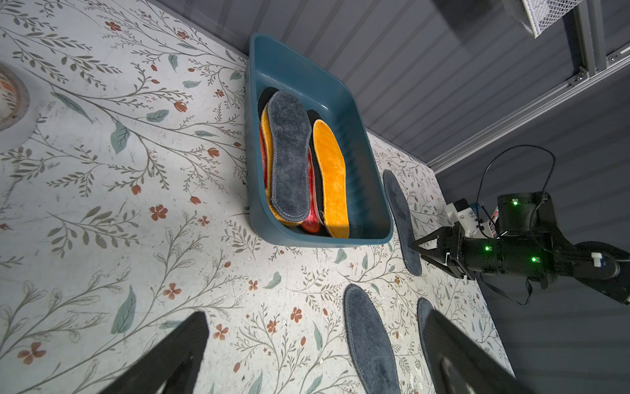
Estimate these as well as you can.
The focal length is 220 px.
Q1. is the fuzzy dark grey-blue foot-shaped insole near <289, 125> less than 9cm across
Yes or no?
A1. yes

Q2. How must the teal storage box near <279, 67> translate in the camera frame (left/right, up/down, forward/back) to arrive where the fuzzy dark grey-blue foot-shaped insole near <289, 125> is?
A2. right: 3cm, then down: 13cm, then back: 7cm

